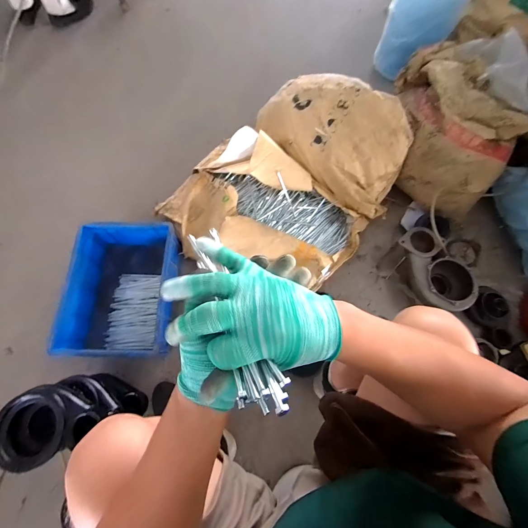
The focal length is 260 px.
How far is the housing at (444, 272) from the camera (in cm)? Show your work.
Edge pixels: (400, 237), (469, 308)
Physical span ≈ 32.3 cm
Span in the image = √((469 - 400)² + (308 - 237)²) = 99 px
Distance from the camera = focal length · physical span / span in the image = 260 · 32.3 / 99 = 84.8 cm
